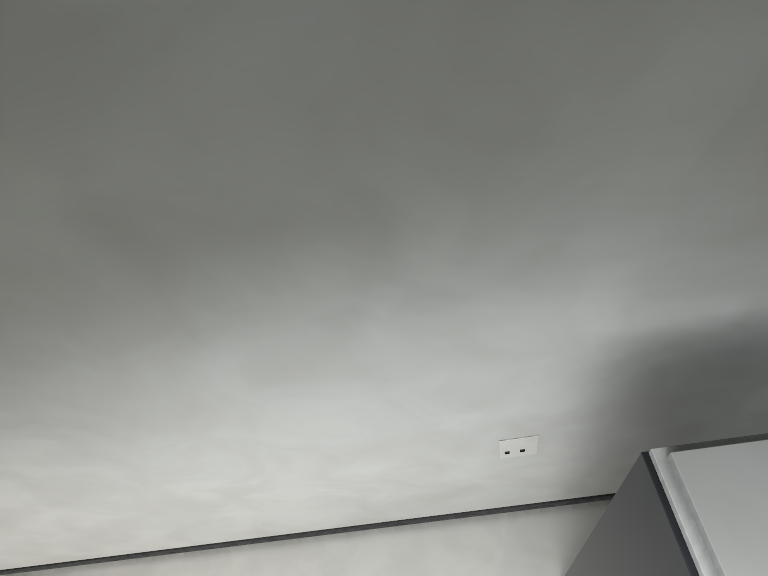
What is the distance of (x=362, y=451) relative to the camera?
1.818m

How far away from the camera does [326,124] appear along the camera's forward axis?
2.417 feet

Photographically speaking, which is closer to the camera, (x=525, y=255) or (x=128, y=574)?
(x=525, y=255)

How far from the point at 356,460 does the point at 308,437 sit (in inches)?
11.99

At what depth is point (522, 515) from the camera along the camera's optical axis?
8.664ft

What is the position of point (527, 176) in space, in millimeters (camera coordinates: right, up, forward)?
(251, 195, 842)

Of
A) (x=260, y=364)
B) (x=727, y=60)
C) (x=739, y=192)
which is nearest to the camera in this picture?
(x=727, y=60)

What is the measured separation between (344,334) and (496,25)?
76.0 centimetres

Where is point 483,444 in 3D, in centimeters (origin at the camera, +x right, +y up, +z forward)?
(38.1, -59.9, 184.8)

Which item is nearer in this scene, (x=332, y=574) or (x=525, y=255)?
(x=525, y=255)

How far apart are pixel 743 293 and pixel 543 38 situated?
903mm

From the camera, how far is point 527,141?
78.6 centimetres

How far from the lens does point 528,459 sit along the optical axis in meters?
2.020

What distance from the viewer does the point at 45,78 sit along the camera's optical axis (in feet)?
2.144

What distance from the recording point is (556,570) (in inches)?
96.78

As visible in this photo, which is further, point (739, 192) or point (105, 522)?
point (105, 522)

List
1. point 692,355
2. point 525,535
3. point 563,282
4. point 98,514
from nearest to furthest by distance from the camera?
point 563,282, point 692,355, point 98,514, point 525,535

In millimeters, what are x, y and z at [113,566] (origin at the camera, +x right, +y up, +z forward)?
(-1639, -1687, 2923)

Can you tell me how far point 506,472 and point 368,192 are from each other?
1721 millimetres

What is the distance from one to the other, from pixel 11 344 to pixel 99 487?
107.6cm

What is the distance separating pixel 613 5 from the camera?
0.630 m

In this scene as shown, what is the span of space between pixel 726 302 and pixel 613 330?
0.268m

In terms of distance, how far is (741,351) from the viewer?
1402 millimetres
